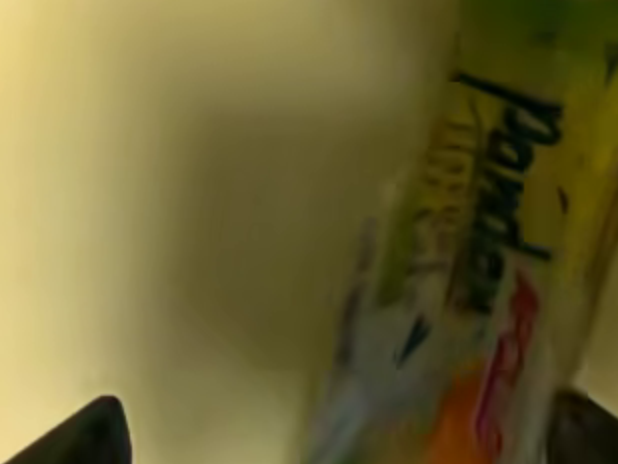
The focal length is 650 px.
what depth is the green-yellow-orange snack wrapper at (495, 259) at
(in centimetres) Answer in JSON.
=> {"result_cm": 10.3}
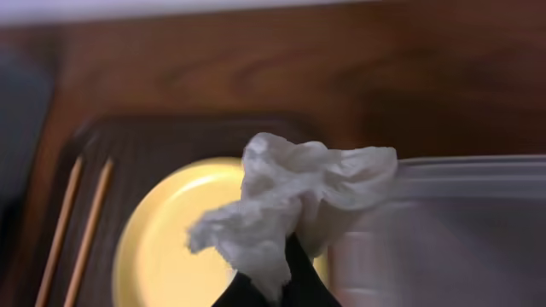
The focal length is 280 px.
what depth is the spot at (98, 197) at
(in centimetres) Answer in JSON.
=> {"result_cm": 28.7}
